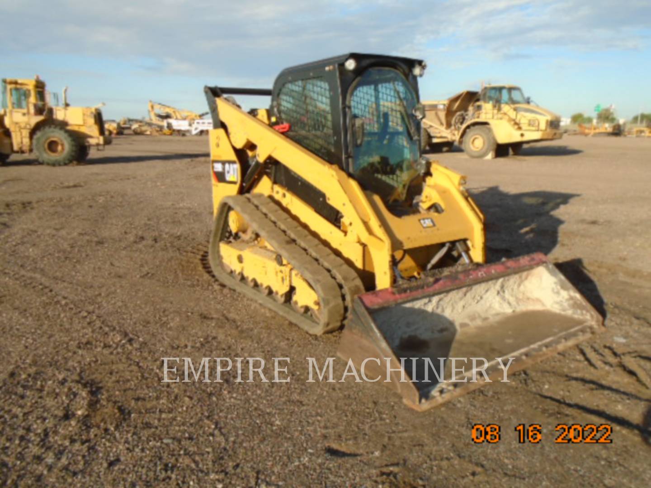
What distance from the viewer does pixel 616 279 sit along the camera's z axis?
19.0 ft

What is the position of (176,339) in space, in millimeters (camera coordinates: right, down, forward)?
(-1192, 763, 4348)

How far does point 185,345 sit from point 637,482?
3.08m

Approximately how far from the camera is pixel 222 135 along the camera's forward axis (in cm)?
586

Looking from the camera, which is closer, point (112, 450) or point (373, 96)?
point (112, 450)

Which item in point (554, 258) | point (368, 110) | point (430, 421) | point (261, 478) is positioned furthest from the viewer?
point (554, 258)

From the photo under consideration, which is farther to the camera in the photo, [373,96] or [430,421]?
[373,96]

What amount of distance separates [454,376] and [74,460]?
2276 mm

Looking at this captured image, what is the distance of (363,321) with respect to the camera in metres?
3.62

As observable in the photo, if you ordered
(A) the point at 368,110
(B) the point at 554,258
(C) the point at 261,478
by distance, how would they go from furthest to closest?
(B) the point at 554,258 > (A) the point at 368,110 > (C) the point at 261,478

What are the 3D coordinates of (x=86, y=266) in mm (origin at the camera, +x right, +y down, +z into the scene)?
(-2754, 258, 6281)

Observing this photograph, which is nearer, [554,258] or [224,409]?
[224,409]

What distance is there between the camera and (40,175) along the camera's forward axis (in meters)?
15.0

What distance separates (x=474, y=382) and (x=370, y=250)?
4.16 ft

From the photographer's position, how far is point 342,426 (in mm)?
3154

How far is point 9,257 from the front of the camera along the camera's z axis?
659 cm

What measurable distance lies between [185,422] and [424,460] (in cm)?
138

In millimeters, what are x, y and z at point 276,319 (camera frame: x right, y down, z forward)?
(-426, 663, 4773)

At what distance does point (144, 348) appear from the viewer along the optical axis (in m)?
4.16

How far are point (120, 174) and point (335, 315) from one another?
1307cm

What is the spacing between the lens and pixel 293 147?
4738 mm

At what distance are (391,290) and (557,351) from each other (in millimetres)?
1333

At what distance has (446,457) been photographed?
286 cm
